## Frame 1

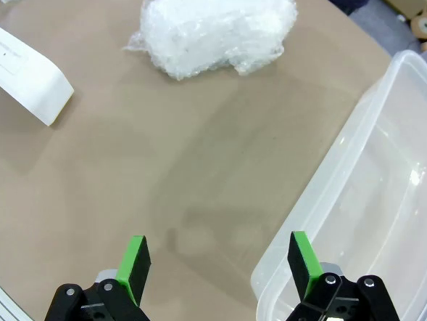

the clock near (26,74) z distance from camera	18.7 cm
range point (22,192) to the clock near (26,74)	12.8 cm
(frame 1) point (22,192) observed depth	23.4 cm
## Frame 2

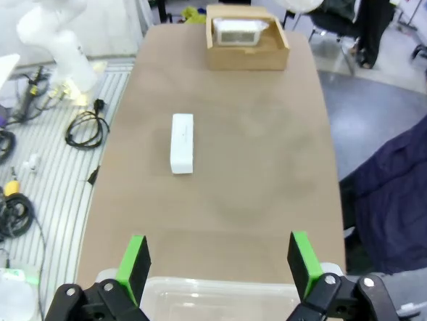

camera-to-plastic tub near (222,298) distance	48.4 cm
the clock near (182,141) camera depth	57.6 cm
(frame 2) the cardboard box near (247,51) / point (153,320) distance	72.0 cm
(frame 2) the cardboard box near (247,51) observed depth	71.7 cm
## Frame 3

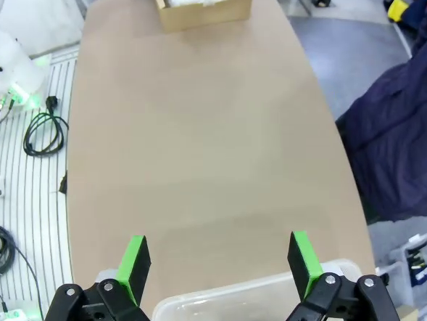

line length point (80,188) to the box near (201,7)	51.0 cm
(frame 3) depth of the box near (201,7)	58.9 cm
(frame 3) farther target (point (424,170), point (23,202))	Point (23,202)
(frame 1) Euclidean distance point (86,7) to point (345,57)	35.8 cm
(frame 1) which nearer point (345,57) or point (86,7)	Point (86,7)
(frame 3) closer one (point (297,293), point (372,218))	Point (297,293)
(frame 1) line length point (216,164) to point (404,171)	27.0 cm
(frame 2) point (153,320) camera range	45.6 cm
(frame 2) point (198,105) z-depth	71.6 cm
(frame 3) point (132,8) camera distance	68.7 cm
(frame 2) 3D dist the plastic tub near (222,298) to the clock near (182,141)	34.4 cm
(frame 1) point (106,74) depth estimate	26.8 cm
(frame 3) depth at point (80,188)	49.4 cm
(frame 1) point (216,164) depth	27.0 cm
